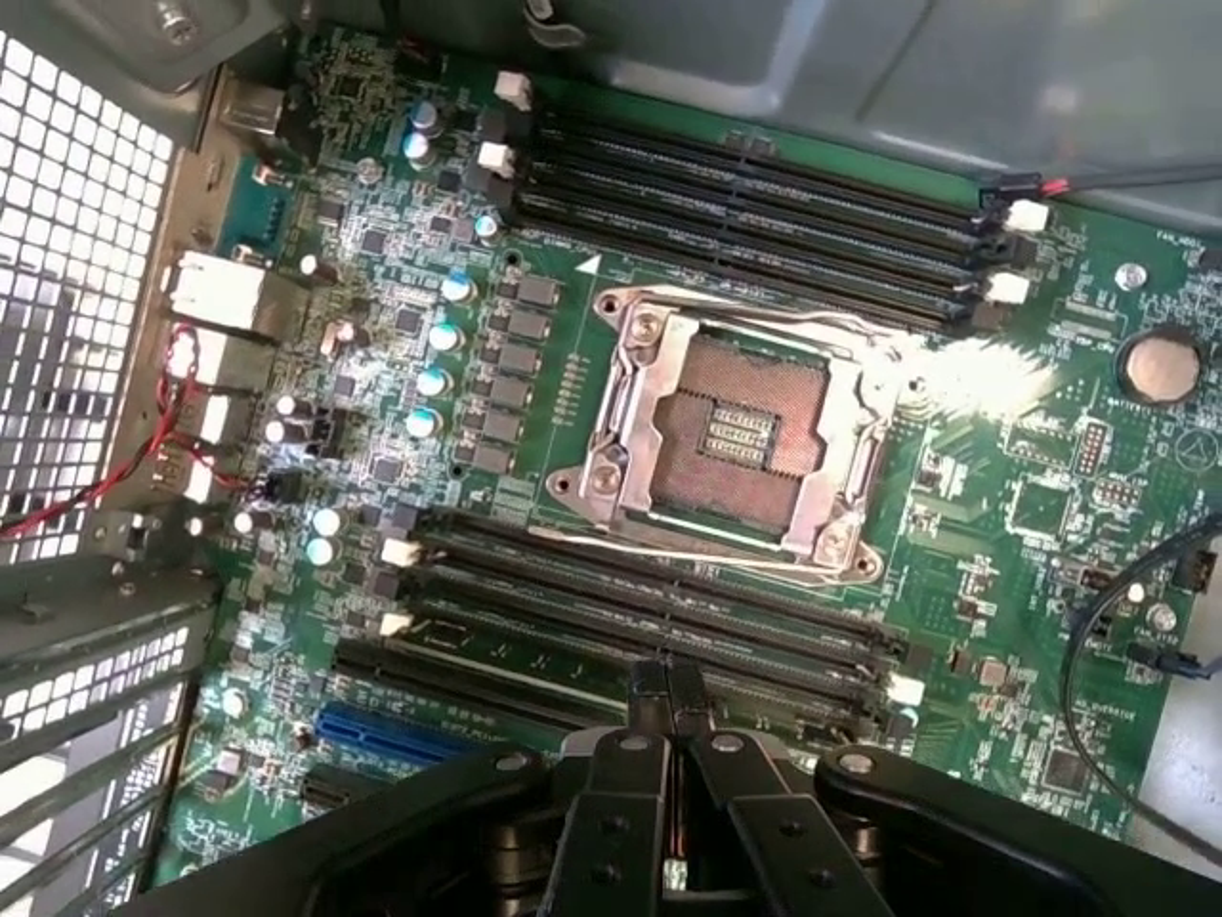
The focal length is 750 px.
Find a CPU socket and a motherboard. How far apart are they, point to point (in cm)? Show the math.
CPU socket: pixel (739, 430), depth ~ 22.2 cm
Motherboard: pixel (642, 377), depth ~ 21.6 cm
Difference across the image ~ 3.3 cm
Depth difference = 22.2 - 21.6 = 0.6 cm
Distance = sqrt(difference across the image**2 + depth difference**2) = sqrt(3.3**2 + 0.6**2) = 3.4 cm
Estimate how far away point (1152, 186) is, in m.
0.197
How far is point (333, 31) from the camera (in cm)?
22.8
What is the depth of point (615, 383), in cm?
22.0
